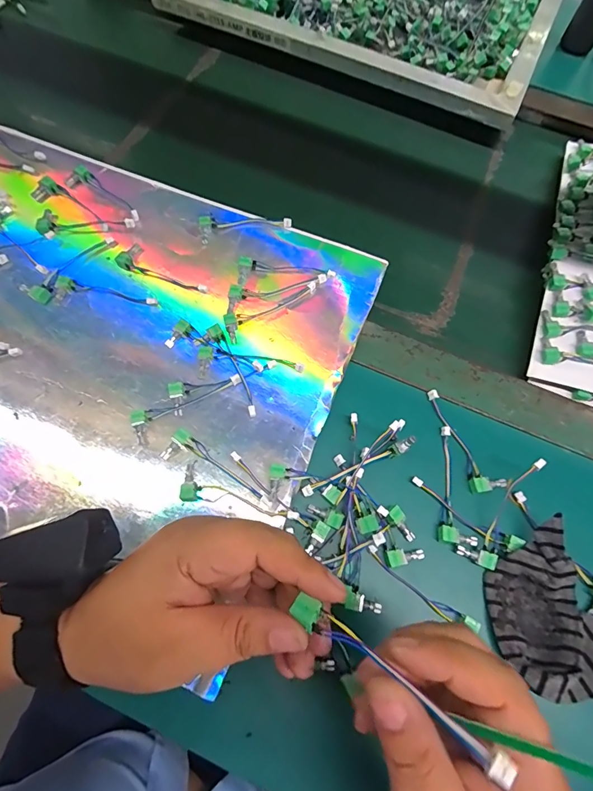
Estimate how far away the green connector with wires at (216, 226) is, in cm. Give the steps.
Edges: (197, 227), (291, 227)
Physical size ≈ 9.7 cm
Size in pixels = 291 − 197 = 94 px
Focal length ≈ 390 px
Depth = focal length × physical size ÷ size in pixels = 390 × 9.7 ÷ 94 = 40.2 cm
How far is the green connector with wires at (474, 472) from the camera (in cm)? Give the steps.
Edges: (426, 392), (503, 488)
Physical size ≈ 10.4 cm
Size in pixels = √((503 − 426)² + (488 − 392)²) = 123 px
Depth = focal length × physical size ÷ size in pixels = 390 × 10.4 ÷ 123 = 33.0 cm
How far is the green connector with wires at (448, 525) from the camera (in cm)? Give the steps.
Edges: (449, 427), (449, 543)
Physical size ≈ 9.3 cm
Size in pixels = 543 − 427 = 116 px
Depth = focal length × physical size ÷ size in pixels = 390 × 9.3 ÷ 116 = 31.3 cm
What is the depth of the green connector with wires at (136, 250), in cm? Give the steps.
Edges: (120, 252), (203, 293)
Physical size ≈ 8.9 cm
Size in pixels = √((203 − 120)² + (293 − 252)²) = 93 px
Depth = focal length × physical size ÷ size in pixels = 390 × 8.9 ÷ 93 = 37.3 cm
